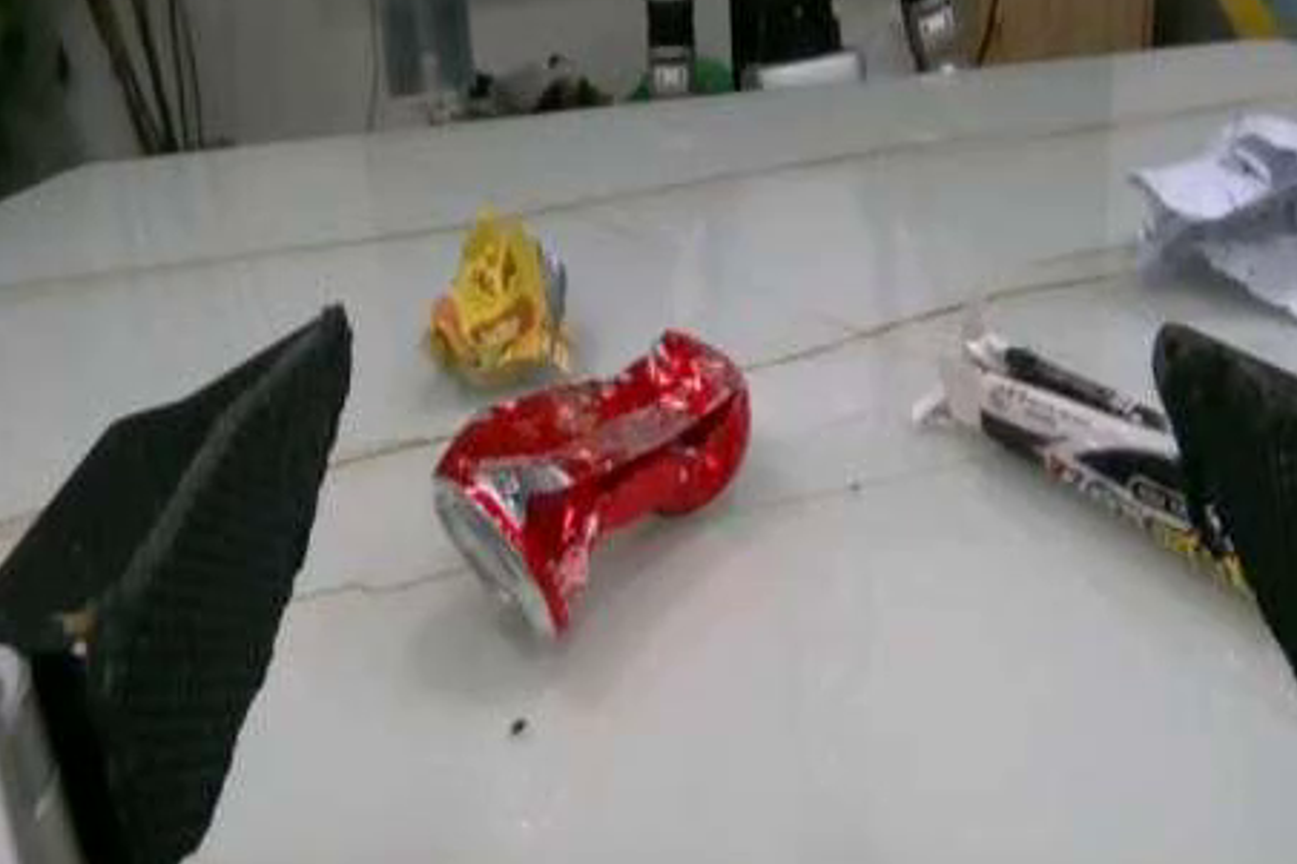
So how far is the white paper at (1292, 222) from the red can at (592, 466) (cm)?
34.7 centimeters
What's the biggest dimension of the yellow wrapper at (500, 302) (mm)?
94 millimeters
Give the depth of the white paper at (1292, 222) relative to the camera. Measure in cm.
43.0 centimeters
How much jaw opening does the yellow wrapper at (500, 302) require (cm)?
6.4 centimeters
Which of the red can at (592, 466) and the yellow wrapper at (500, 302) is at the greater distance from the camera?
the yellow wrapper
